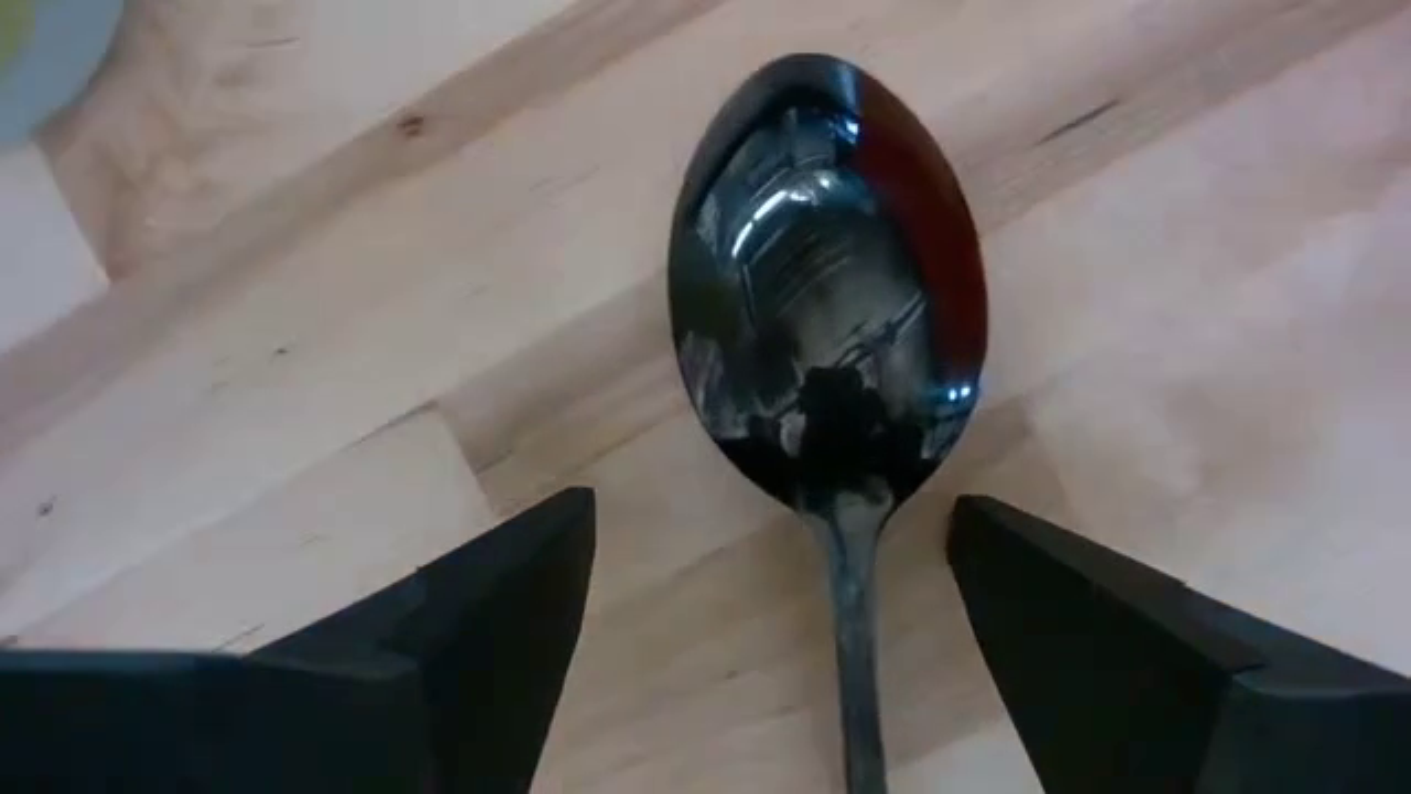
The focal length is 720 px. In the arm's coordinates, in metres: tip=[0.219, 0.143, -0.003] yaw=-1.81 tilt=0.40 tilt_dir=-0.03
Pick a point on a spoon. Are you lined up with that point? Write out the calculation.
Spoon: pixel (827, 263)
Where the gripper would land: (778, 525)
Error right in the picture ~ 0.007 m
Error up in the picture ~ 0.037 m
Picture right, in the arm's axes = (cos(yaw), sin(yaw)) = (cos(-1.81), sin(-1.81)) = (-0.237, -0.972)
Picture up, in the arm's axes = (-sin(yaw), cos(yaw)) = (0.972, -0.237)
Move = error right * picture right + error up * picture up = 0.007 * (-0.237, -0.972) + 0.037 * (0.972, -0.237) = (0.034, -0.016) m
Goal = tip + move = (0.219, 0.143) + (0.034, -0.016) = (0.253, 0.127) m
Distance to move = sqrt(0.034**2 + (-0.016)**2) = 0.038 m
Lined up (within 0.02 m)? 0.038 >= 0.02, so no
